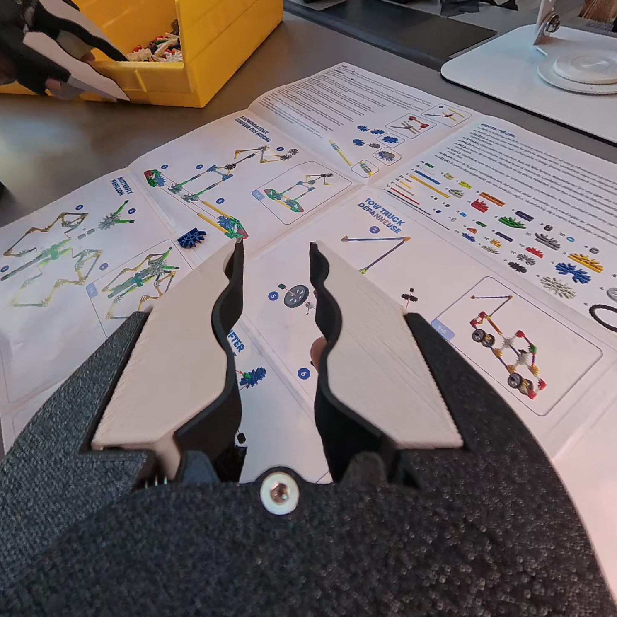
**Question:** How far is it from the spot at pixel (57, 320) over to the spot at pixel (206, 151) (cm)? Return JSON.
**Answer:** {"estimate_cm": 20.0}

**Question:** What distance is there between the spot at pixel (305, 35) and the spot at pixel (368, 359) (cm)? Return JSON.
**Answer:** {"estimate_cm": 52.9}

**Question:** Which is nearer to us in this shot, the spot at pixel (65, 61) or the spot at pixel (305, 35)? Return JSON.
**Answer:** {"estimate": "spot at pixel (65, 61)"}

**Question:** What's the depth to the spot at pixel (206, 151) (cm)? Return JSON.
**Answer:** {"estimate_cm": 30.7}

**Question:** Please report the distance between the lens and the spot at pixel (544, 92). Report lengths in cm. Return JSON.
**Answer:** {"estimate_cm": 31.0}

**Question:** Please give distance of the spot at pixel (364, 225) from the spot at pixel (544, 92). Report lengths in cm. Return JSON.
**Answer:** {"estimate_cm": 23.3}

**Question:** Let me know the depth of the spot at pixel (57, 320). Report lengths in cm. Return JSON.
**Answer:** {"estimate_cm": 21.7}

